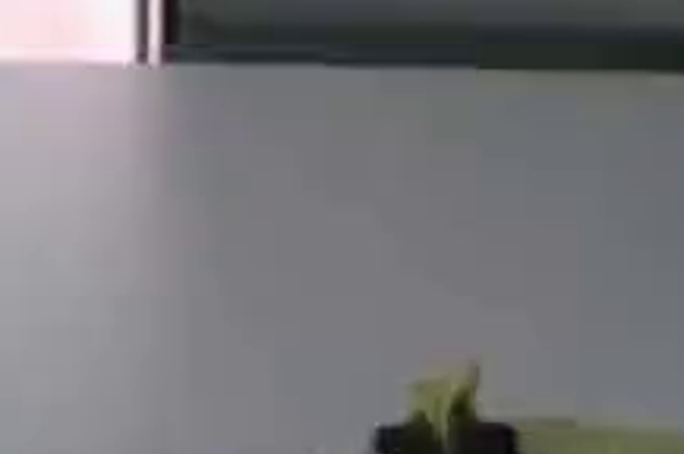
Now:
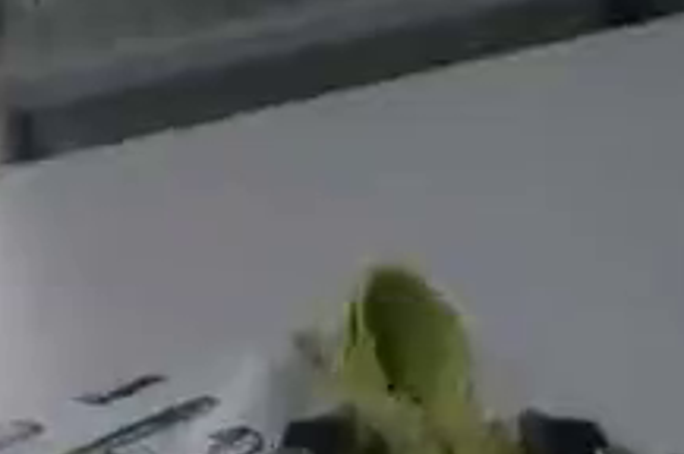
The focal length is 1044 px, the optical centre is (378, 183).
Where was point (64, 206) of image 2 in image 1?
[429, 113]
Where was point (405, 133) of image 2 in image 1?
out of view
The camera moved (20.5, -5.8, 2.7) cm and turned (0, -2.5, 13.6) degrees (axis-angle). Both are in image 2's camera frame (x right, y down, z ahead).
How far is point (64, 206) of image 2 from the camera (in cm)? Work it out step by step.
In image 1: (429, 113)
Lens distortion: small
With the camera's turn undone = (429, 113) rotated by (0, 2.5, -13.6) degrees = (456, 97)
Disparity in x = 456 − 64 = 392 px
Pixels from centre = 456 − 378 = 78 px
Depth = (focal length × move right − pixels from centre × move ahead) ÷ disparity = (1044 × 20.5 − 78 × 2.7) ÷ 392 = (21402 − 210.6) ÷ 392 = 21191.4 ÷ 392 = 54.1 cm
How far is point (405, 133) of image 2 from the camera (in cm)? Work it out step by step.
In image 1: out of view, so can't triangulate
Depth by eye ≈ 56.1 cm
